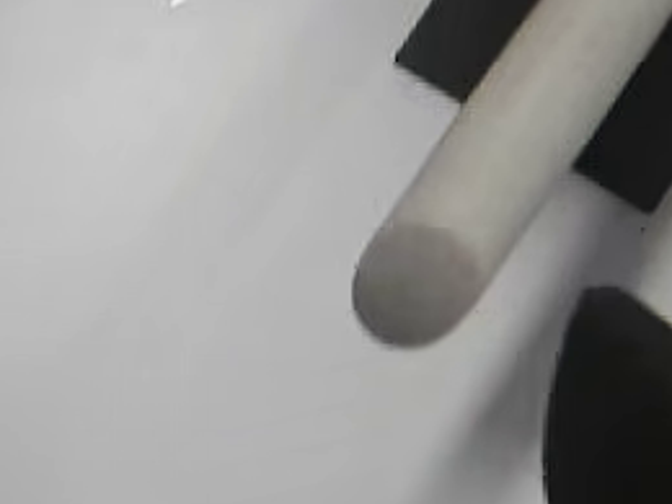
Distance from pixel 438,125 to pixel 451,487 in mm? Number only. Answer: 94
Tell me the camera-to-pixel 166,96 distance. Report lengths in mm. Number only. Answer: 343
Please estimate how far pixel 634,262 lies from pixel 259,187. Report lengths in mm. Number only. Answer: 99
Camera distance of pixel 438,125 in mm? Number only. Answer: 343
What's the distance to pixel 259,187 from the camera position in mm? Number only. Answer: 340
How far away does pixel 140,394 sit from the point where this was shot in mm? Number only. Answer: 333
